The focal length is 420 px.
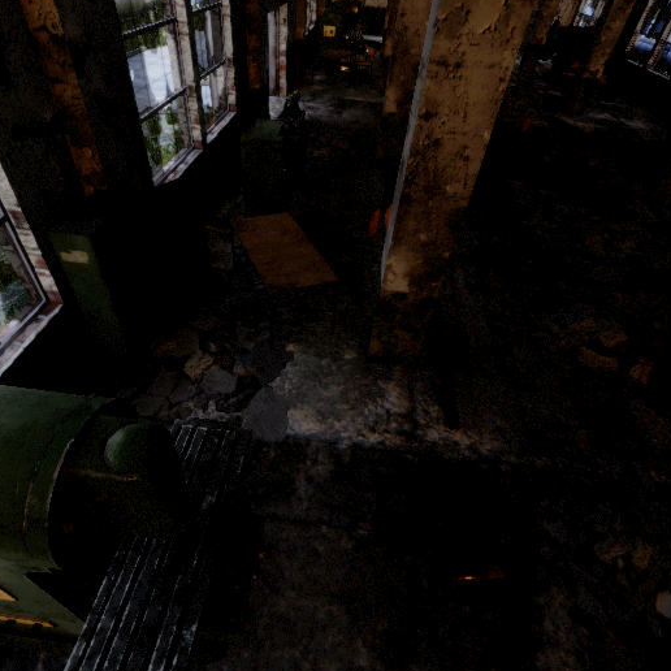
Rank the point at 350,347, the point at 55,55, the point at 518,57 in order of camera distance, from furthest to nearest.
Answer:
1. the point at 518,57
2. the point at 350,347
3. the point at 55,55

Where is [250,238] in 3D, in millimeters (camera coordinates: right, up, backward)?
(-1022, 1155, -4942)

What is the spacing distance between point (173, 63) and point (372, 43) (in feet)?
58.6

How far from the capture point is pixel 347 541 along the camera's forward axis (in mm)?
3314

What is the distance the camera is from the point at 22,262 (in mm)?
3198

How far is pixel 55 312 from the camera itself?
3.43 m

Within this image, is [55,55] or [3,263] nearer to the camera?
[55,55]

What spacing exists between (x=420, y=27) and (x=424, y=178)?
6.02 meters

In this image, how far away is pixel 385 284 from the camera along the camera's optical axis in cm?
399

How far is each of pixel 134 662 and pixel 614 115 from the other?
59.0 feet

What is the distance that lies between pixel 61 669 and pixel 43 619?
0.59m

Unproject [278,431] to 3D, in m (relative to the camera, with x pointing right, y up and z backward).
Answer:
(-0.55, -0.92, -3.98)

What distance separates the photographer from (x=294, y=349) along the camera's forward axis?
4804 millimetres

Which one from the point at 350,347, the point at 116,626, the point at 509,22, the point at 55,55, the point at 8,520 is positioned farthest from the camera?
the point at 350,347

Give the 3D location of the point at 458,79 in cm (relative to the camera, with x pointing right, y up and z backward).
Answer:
(82, 171, -282)

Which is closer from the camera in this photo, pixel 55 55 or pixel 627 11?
pixel 55 55

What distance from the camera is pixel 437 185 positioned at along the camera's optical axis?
10.9 ft

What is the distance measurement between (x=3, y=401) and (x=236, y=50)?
7667mm

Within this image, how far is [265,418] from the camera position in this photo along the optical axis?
4.07 metres

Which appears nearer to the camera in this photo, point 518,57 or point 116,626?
point 116,626

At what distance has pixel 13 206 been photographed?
2.91 meters

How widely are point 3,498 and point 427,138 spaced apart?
3.19 m

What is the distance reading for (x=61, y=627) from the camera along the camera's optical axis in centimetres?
239
